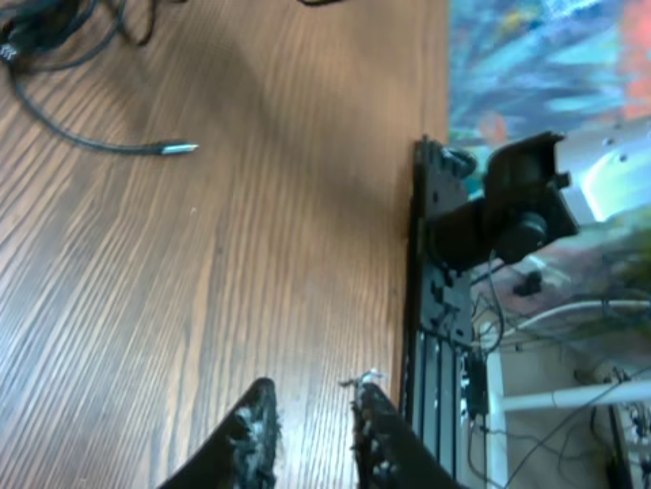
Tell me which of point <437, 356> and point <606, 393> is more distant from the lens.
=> Between point <437, 356> and point <606, 393>, the object deeper in the scene is point <606, 393>.
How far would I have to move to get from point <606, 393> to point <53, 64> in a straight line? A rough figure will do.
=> The vector from point <606, 393> to point <53, 64> has a length of 164 centimeters.
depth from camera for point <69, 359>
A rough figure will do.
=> The distance between the lens and point <69, 359> is 27 centimeters.
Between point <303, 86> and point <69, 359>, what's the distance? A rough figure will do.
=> Between point <303, 86> and point <69, 359>, the distance is 35 centimeters.
